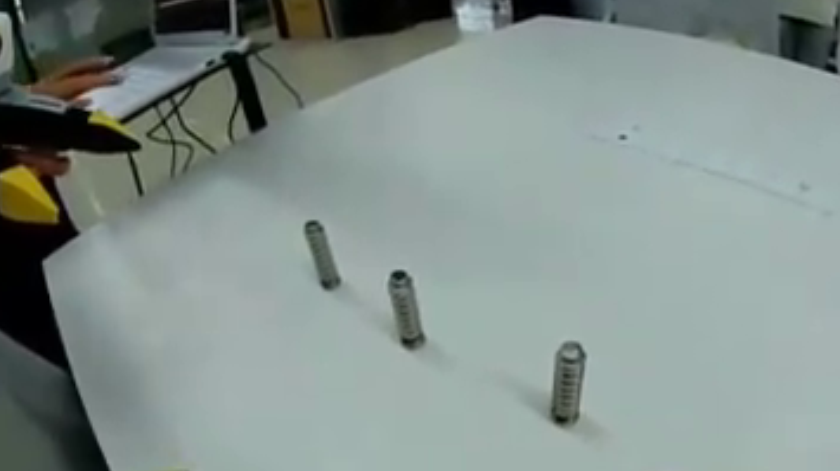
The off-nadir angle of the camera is 56°.
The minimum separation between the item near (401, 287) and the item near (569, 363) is 9.8 centimeters.
